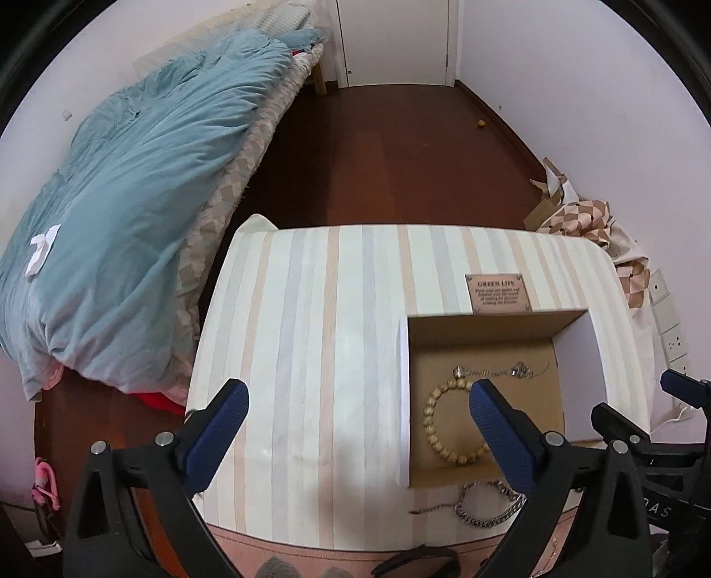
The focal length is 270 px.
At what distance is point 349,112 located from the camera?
1.41m

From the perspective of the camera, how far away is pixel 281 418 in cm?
23.2

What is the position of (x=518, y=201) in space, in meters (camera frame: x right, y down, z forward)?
(0.682, -0.422, 0.952)

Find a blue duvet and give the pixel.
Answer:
(124, 200)

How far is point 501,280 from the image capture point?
278mm

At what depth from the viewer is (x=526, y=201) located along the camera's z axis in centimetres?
94.9

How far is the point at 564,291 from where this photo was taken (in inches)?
10.38

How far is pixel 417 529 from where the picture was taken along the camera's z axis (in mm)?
173

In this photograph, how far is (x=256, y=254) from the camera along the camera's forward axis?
1.064 ft

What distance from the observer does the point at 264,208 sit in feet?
3.38

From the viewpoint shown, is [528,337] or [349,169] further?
[349,169]

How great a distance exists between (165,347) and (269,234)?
198 mm

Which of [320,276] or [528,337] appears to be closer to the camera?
[528,337]

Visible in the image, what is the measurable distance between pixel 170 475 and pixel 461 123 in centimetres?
177.2

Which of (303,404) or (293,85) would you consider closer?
(303,404)

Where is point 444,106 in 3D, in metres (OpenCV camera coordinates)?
(0.577, -1.291, 1.401)

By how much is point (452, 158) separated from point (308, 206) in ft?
2.34

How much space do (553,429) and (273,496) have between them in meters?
0.28
